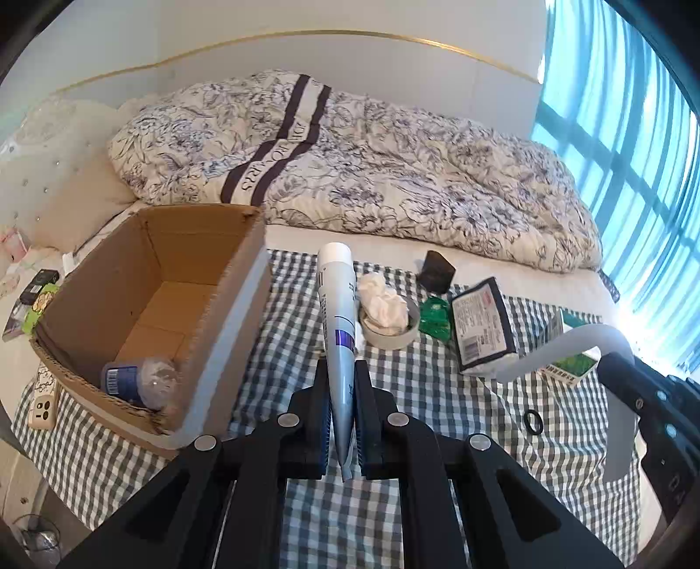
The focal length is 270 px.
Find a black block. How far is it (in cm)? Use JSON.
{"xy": [435, 272], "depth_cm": 42.4}
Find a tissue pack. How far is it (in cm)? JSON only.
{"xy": [479, 328], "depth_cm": 31.7}
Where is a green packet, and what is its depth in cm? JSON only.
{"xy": [435, 317], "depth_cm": 37.3}
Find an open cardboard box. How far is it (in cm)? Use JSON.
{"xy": [232, 324], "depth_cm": 23.7}
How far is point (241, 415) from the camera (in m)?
0.271
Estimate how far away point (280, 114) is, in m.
0.674
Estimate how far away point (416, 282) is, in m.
0.452
